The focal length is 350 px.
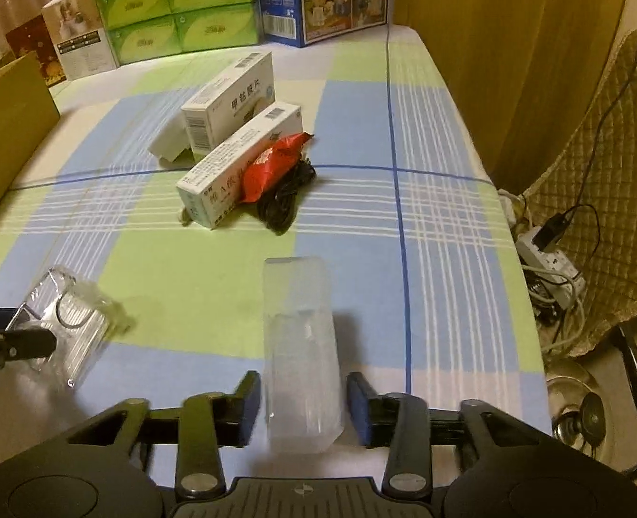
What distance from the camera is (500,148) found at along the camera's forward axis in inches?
30.31

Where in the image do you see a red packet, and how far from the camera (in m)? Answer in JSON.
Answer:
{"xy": [273, 168], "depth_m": 0.249}

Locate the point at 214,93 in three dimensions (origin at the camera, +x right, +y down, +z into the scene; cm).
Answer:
(-8.1, -13.4, 25.5)

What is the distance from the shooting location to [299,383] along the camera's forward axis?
0.121 metres

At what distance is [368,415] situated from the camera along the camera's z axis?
3.63 inches

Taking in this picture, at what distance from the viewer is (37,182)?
0.323 meters

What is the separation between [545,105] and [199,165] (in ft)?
2.609

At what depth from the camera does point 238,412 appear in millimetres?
91

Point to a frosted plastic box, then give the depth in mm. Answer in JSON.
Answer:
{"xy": [299, 346], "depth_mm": 130}

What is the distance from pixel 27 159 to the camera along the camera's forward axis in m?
0.354

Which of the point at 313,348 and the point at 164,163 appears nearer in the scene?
the point at 313,348

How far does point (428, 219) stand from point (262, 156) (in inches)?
5.25

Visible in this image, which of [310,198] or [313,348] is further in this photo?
[310,198]

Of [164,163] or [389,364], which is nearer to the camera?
[389,364]

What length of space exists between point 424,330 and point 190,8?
22.15 inches

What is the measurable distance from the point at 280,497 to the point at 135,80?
0.593 m

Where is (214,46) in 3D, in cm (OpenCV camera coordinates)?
(-16.4, -35.6, 49.5)

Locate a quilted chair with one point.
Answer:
[613, 166]

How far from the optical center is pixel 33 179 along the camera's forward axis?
1.078 ft

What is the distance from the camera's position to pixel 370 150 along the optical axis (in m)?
0.315

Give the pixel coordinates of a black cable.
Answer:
(285,199)
